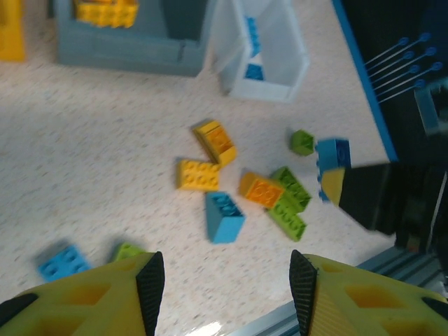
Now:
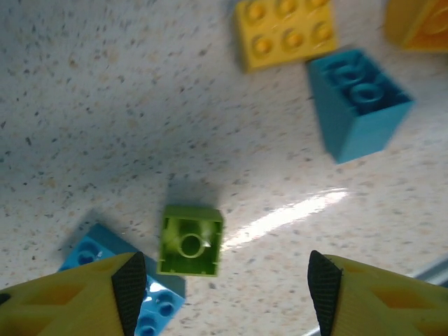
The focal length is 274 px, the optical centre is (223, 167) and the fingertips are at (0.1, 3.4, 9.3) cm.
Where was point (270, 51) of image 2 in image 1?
[192, 182]
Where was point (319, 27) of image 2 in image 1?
[213, 179]
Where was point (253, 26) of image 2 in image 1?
[187, 170]
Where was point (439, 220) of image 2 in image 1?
[260, 293]
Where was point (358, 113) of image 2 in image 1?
[223, 216]
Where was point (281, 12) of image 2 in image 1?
[199, 168]
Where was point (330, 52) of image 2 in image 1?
[215, 191]
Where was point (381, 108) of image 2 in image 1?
[233, 218]
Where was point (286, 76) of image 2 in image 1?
[195, 196]
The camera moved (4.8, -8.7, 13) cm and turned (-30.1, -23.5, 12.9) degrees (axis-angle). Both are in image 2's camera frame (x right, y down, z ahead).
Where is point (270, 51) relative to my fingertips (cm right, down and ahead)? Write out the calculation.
In image 1: (192, 182)
Lens distortion: small
Corrected for the turn = (192, 182) rotated by (30.1, 23.5, -12.9) degrees = (298, 17)
Parallax in y = 17 - 51 = -34 px
Pixels from centre = 17 - 167 = -150 px
Depth = (focal length * move down - pixels from centre * move ahead) / parallax = (274 * (-8.7) - (-150) * 13) / (-34) = (-2383.8 - (-1950)) / (-34) = -433.8 / (-34) = 12.8 cm
Right of the camera = (x - centre x) * depth / focal length = (270 - 223) * 12.8 / 274 = 2.2 cm
Down from the camera = (y - centre y) * depth / focal length = (51 - 167) * 12.8 / 274 = -5.4 cm
From the fingertips = (right, down, depth) - fingertips = (2.2, -5.4, 12.8) - (0.1, 3.4, 9.3) = (2.1, -8.8, 3.5) cm
If I closed now, would that point be between the fingertips? no
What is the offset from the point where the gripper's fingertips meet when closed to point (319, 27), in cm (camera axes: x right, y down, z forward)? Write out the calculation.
In image 1: (213, 179)
Lens distortion: small, but the shift is too small to rely on once the turn is undone
Depth ≈ 13.4 cm
Right of the camera = (x - centre x) * depth / focal length = (319 - 223) * 13.4 / 274 = 4.7 cm
Down from the camera = (y - centre y) * depth / focal length = (27 - 167) * 13.4 / 274 = -6.8 cm
From the fingertips = (right, down, depth) - fingertips = (4.7, -6.8, 13.4) - (0.1, 3.4, 9.3) = (4.6, -10.2, 4.1) cm
If I closed now, would that point be between the fingertips? no
